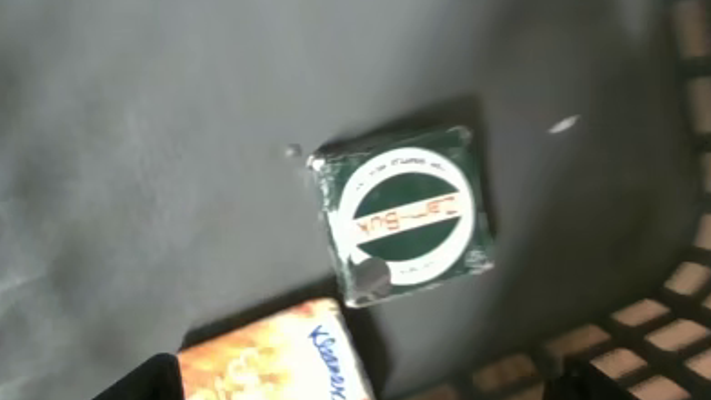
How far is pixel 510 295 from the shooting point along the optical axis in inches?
10.73

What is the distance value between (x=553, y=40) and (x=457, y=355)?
148mm

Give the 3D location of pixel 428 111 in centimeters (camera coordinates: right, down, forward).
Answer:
(3.2, -3.8, 25.5)

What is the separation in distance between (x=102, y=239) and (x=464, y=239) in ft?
0.481

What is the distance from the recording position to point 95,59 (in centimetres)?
22.7

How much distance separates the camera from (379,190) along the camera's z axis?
0.237 m

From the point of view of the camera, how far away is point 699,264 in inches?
10.52

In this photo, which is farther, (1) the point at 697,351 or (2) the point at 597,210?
(2) the point at 597,210

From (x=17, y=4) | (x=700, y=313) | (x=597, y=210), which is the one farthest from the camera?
(x=597, y=210)

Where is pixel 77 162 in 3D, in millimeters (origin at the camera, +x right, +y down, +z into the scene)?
(-109, -15, 231)

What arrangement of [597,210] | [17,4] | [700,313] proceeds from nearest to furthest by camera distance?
[17,4] → [700,313] → [597,210]

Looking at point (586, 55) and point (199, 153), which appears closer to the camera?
point (199, 153)

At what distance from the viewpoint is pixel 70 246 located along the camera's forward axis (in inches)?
9.23

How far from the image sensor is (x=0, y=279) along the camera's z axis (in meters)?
0.231

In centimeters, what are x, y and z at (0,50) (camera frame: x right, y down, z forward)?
(-13.3, -5.6, 22.0)

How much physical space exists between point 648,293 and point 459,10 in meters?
0.157

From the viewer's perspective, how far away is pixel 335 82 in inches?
9.68

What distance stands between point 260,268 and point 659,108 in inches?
7.85

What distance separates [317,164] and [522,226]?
0.329 feet

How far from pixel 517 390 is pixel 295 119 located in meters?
0.143

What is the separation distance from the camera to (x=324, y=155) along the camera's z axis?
0.805 ft

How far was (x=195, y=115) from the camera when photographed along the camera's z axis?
237 millimetres
